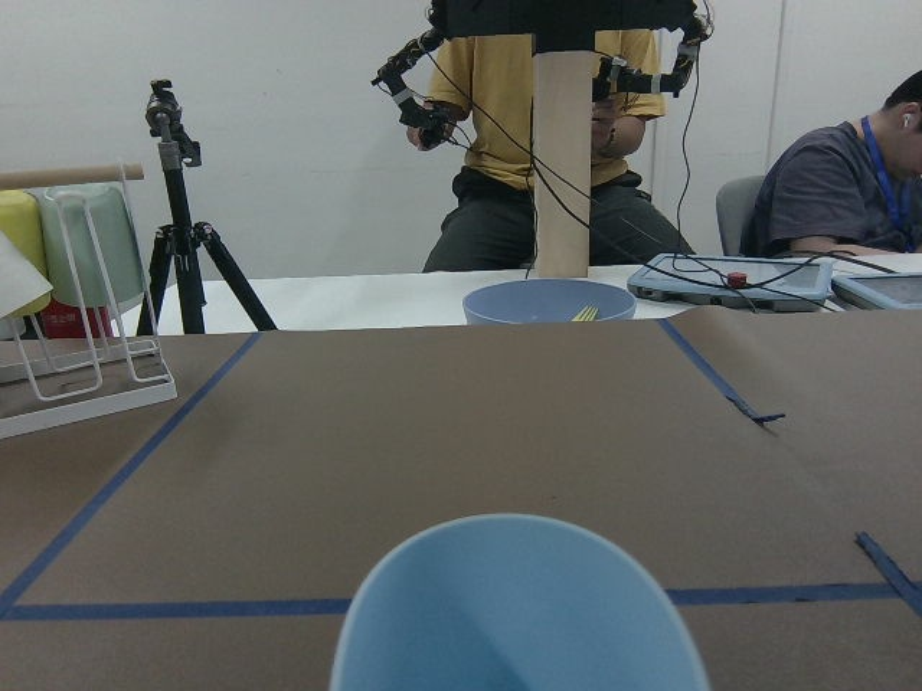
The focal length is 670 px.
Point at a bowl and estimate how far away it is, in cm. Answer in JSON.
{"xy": [536, 301], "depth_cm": 84.6}
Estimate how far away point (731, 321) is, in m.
0.633
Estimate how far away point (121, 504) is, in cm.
38.0
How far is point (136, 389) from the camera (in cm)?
52.9
